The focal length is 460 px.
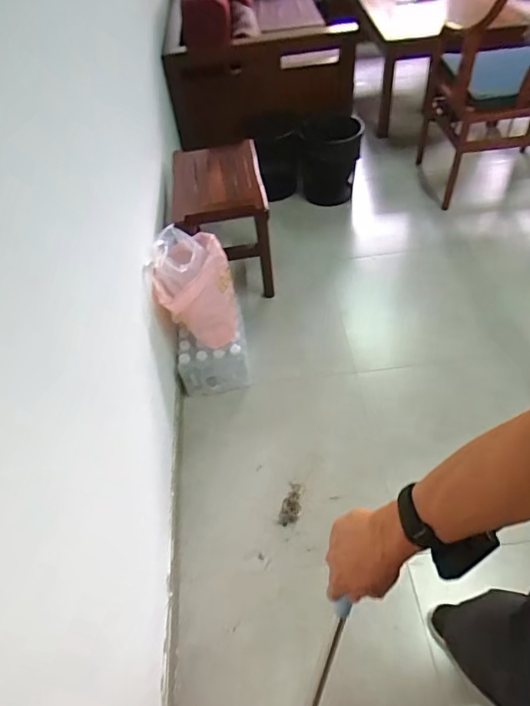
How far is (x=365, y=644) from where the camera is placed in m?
1.071

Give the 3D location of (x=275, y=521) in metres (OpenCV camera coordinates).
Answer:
(0.029, 0.472, 1.298)

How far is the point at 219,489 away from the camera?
4.443 ft

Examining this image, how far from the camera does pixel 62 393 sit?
1318 mm

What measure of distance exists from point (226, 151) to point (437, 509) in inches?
58.48

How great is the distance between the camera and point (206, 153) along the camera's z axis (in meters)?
1.613

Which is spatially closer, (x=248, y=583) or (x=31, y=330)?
(x=248, y=583)

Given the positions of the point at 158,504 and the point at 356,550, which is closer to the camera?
the point at 356,550

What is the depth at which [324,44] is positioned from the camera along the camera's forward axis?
1784 mm

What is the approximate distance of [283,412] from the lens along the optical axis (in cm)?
155.9

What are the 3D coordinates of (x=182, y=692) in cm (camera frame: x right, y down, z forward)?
(-18.2, 74.9, 102.1)

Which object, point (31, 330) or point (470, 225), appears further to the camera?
point (470, 225)

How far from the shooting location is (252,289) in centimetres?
183.7

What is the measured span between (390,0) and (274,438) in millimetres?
2203

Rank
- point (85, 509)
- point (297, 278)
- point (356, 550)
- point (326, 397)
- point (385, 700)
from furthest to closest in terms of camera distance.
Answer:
point (297, 278) > point (326, 397) > point (85, 509) > point (385, 700) > point (356, 550)

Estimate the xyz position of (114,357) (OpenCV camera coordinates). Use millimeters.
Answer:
(-454, 13, 1401)

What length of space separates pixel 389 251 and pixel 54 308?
1.315 m

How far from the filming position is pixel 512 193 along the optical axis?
6.743 ft

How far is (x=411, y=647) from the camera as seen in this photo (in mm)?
1059

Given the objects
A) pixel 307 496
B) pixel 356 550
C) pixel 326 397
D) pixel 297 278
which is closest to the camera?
pixel 356 550

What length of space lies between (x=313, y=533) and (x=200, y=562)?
308 mm

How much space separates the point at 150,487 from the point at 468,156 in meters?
1.755

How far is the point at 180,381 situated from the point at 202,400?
12.1 centimetres
